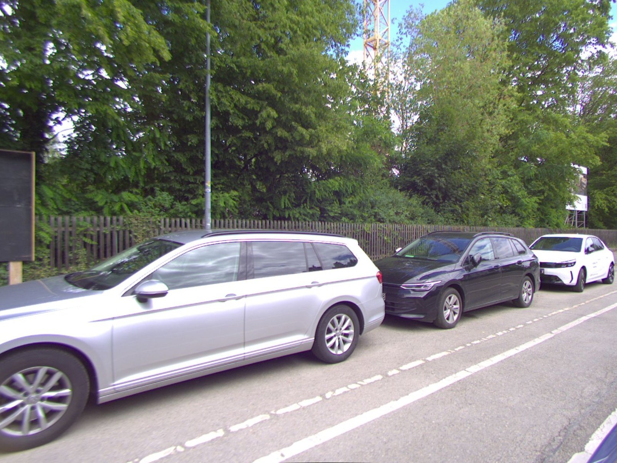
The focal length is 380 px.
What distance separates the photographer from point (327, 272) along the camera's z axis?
170 inches

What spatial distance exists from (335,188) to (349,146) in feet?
6.54

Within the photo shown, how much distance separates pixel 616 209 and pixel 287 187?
30351mm

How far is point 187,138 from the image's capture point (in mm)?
8622

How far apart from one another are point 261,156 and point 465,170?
1032 centimetres

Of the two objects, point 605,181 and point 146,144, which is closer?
point 146,144

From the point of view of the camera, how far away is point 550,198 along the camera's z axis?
19.6 meters

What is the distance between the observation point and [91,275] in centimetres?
353

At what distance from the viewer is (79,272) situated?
156 inches

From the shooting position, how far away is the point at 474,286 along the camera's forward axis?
617 cm

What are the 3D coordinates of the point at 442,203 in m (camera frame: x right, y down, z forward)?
(5.29, -1.08, 14.80)

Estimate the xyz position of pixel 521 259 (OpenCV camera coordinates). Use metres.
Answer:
(4.17, 0.53, 7.30)

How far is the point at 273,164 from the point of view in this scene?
9.15 metres

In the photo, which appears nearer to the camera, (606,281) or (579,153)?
(606,281)

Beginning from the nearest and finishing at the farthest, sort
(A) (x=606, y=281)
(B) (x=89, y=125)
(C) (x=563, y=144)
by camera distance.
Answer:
1. (B) (x=89, y=125)
2. (A) (x=606, y=281)
3. (C) (x=563, y=144)

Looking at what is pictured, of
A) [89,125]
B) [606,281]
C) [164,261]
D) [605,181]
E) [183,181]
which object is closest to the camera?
[164,261]

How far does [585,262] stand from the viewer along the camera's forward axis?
9.38 meters

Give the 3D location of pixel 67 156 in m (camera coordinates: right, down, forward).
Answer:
(-4.63, -1.39, 7.60)

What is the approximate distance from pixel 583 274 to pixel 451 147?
6.53 m

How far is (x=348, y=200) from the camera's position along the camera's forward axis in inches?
461

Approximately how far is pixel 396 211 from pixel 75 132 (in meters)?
9.37

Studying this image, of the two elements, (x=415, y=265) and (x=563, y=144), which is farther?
(x=563, y=144)

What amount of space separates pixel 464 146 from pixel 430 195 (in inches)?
101
